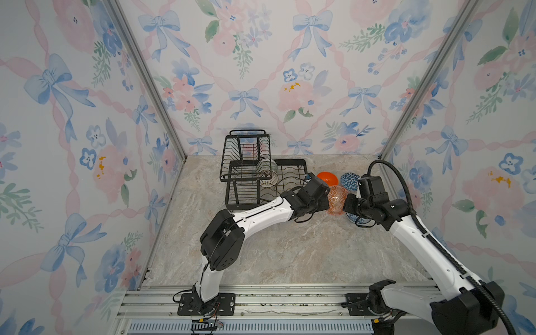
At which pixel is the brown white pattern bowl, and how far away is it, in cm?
(268, 183), 108.5 cm
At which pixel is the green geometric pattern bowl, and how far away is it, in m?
(272, 165), 1.104 m
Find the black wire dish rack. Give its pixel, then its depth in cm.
(254, 179), 81.3 cm
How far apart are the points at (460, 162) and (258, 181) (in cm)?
73.8
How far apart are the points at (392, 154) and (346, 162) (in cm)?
25.5
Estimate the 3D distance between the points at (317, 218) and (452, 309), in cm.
59.5
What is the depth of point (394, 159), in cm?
116.9
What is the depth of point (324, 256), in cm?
86.9
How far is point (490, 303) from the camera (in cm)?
37.4
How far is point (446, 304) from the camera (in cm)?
41.0
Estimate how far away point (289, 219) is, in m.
0.619
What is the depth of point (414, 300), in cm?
52.9
